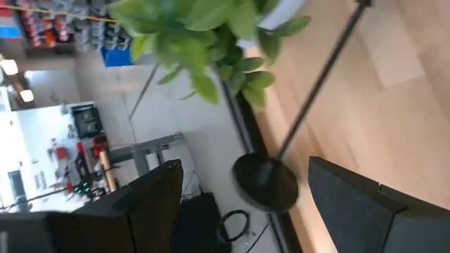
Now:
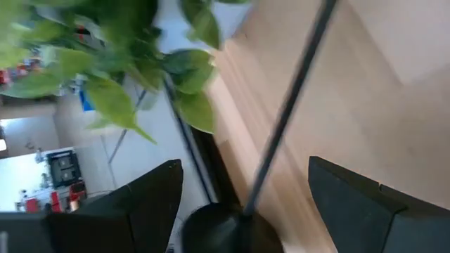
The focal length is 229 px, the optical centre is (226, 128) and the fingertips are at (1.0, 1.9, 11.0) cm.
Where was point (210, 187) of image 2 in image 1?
[248, 141]
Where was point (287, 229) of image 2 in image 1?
[302, 176]
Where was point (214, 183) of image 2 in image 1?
[251, 139]
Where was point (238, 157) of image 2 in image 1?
[270, 123]
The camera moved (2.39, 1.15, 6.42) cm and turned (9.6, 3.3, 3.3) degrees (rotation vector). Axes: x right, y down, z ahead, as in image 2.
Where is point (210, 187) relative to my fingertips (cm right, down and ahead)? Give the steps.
Match in image 1: (248, 141)
Lens distortion: small
Corrected for the turn = (248, 141) rotated by (-9.6, -3.3, -3.3) degrees = (237, 179)
Parallax in x = 237 − 210 = 27 px
Pixels from centre = 237 − 226 = 11 px
Depth = (focal length × move right − pixels from centre × move ahead) ÷ parallax = (229 × 2.39 − 11 × 6.42) ÷ 27 = (547.31 − 70.62) ÷ 27 = 476.69 ÷ 27 = 17.7 cm
Right of the camera = (x − centre x) × depth ÷ focal length = (210 − 226) × 17.7 ÷ 229 = -1.2 cm
Down from the camera = (y − centre y) × depth ÷ focal length = (187 − 128) × 17.7 ÷ 229 = 4.6 cm
From the fingertips = (right, down, depth) − fingertips = (-1.2, 4.6, 17.7) − (1.0, 1.9, 11.0) = (-2.2, 2.7, 6.7) cm
If I closed now, would that point be between the fingertips? no
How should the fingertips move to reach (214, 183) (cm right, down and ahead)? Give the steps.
Match in image 1: (251, 139)
Lens distortion: small
Corrected for the turn = (251, 139) rotated by (-9.6, -3.3, -3.3) degrees = (240, 177)
Parallax in x = 240 − 214 = 26 px
Pixels from centre = 240 − 226 = 14 px
Depth = (focal length × move right − pixels from centre × move ahead) ÷ parallax = (229 × 2.39 − 14 × 6.42) ÷ 26 = (547.31 − 89.88) ÷ 26 = 457.43 ÷ 26 = 17.6 cm
Right of the camera = (x − centre x) × depth ÷ focal length = (214 − 226) × 17.6 ÷ 229 = -0.9 cm
Down from the camera = (y − centre y) × depth ÷ focal length = (183 − 128) × 17.6 ÷ 229 = 4.2 cm
From the fingertips = (right, down, depth) − fingertips = (-0.9, 4.2, 17.6) − (1.0, 1.9, 11.0) = (-1.9, 2.3, 6.6) cm
If I closed now, would that point be between the fingertips? no
